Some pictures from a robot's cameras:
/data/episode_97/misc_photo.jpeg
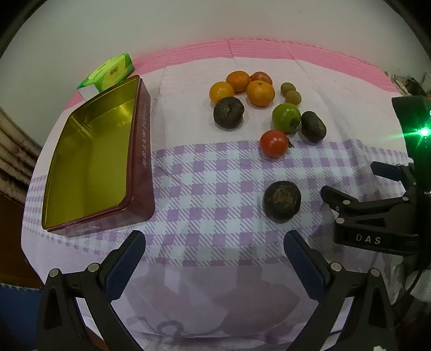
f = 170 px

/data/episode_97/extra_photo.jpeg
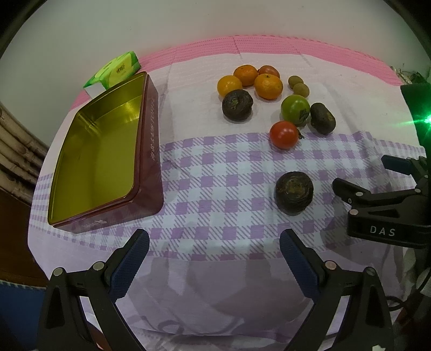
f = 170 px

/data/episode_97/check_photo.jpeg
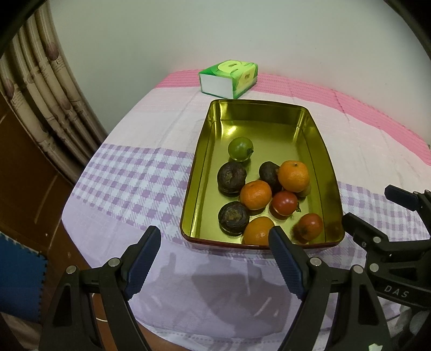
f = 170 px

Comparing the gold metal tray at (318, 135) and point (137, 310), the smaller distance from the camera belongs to point (137, 310).
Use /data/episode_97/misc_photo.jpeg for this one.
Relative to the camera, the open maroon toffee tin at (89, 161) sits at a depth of 8.3 inches.
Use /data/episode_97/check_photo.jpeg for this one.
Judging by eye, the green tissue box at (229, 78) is 11.8 inches from the camera.
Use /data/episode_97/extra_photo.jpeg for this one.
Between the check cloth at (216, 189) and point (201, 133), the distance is 3.0 inches.
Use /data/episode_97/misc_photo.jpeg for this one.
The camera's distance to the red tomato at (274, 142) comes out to 6.3 inches.
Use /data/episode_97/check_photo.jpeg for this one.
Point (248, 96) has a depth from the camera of 13.9 inches.
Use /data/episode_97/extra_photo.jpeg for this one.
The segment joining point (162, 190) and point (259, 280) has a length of 5.2 inches.
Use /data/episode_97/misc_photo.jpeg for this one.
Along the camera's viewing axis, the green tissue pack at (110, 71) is 10.4 inches out.
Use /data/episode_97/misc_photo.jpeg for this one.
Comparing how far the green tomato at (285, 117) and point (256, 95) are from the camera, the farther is point (256, 95).
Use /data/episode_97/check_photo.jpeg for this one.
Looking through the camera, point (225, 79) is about 12.1 inches away.
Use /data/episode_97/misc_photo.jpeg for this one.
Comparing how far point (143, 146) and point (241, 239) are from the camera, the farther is point (143, 146).
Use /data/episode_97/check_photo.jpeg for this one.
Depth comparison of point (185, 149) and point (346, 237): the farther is point (185, 149).
